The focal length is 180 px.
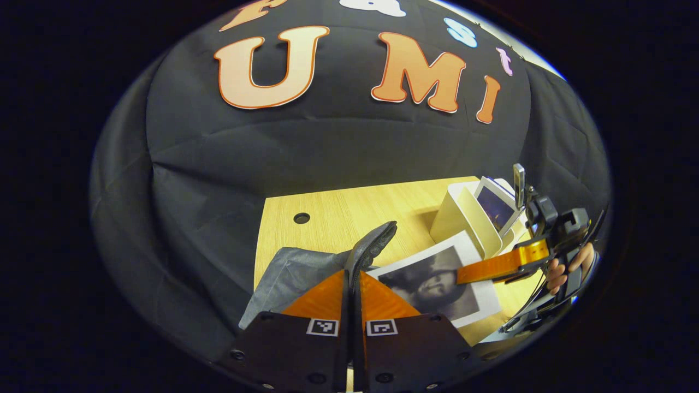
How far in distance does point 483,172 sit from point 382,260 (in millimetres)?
903

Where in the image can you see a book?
(437, 284)

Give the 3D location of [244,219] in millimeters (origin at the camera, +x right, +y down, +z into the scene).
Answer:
(-444, 90, 652)

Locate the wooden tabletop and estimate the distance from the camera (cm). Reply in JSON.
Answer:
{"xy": [349, 210], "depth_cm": 62.2}

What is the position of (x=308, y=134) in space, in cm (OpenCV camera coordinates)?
(-12.6, -23.8, 50.4)

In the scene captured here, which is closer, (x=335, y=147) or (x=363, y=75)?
(x=363, y=75)

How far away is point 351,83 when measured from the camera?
1.304ft

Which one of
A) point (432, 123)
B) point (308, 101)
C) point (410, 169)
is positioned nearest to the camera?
point (308, 101)

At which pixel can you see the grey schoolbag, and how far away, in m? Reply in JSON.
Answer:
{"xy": [289, 273], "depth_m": 0.368}

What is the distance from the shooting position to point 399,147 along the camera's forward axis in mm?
616

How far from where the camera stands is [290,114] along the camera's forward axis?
44.0cm

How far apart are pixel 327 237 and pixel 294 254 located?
13.8 centimetres

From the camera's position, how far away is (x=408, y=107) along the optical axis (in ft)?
1.62

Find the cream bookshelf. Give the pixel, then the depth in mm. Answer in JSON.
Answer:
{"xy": [464, 218], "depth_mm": 374}

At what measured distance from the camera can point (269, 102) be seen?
0.39 m

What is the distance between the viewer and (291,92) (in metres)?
0.38

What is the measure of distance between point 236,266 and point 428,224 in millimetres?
847

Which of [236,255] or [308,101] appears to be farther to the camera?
[236,255]

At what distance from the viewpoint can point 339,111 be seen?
18.36 inches

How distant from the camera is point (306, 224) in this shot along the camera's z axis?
1.853 feet

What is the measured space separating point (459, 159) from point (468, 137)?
5.44 inches
